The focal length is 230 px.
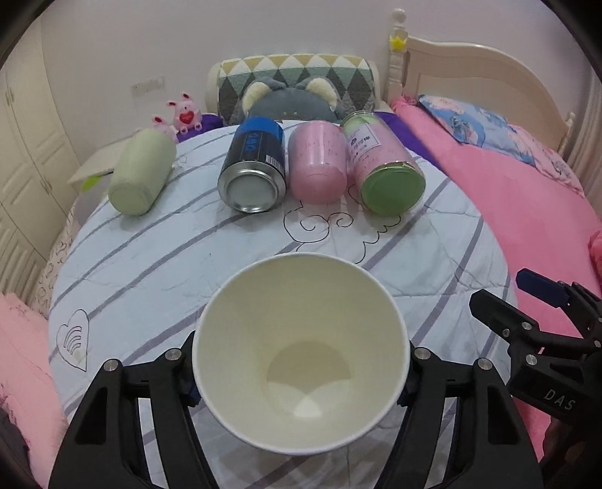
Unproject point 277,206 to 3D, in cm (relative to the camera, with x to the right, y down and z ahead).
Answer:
(-1.9, -4.1, 22.9)

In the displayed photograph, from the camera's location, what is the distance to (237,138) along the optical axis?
22.1 centimetres

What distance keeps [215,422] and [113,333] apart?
11.7 centimetres

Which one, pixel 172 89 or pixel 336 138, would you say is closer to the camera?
pixel 336 138

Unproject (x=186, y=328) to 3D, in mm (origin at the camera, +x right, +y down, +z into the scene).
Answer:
(-82, 61, 152)

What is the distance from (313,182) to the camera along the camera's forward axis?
205 mm

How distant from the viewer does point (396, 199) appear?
199 mm

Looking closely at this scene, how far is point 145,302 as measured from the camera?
0.164 meters

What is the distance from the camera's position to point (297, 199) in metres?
0.236

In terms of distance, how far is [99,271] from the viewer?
7.20 inches

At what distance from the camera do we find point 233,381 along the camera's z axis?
8.1 cm

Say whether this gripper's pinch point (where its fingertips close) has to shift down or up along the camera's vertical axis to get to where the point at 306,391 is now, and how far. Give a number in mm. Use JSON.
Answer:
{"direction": "down", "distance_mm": 44}

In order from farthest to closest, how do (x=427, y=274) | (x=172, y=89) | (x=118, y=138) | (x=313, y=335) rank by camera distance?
(x=118, y=138) > (x=172, y=89) > (x=427, y=274) > (x=313, y=335)

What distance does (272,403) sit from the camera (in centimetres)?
10.1

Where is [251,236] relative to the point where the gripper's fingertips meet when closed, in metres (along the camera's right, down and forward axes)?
(-0.040, -0.045, 0.077)

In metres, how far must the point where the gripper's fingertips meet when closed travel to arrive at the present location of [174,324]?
0.099

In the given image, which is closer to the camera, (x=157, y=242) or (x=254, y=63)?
(x=157, y=242)

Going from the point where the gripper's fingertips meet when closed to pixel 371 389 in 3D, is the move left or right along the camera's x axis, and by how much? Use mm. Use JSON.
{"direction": "right", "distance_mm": 31}

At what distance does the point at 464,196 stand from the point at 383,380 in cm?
27.7

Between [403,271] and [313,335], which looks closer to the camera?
[313,335]

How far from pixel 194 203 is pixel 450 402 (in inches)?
11.90

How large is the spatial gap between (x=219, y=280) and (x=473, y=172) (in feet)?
2.468

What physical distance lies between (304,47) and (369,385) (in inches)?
46.99

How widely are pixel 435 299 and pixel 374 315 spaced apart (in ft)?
0.349

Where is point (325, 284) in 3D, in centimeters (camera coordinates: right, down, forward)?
(1.2, 1.6, 9.7)

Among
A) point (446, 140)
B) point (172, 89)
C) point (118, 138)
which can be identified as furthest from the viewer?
point (118, 138)

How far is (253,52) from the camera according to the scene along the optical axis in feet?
2.593
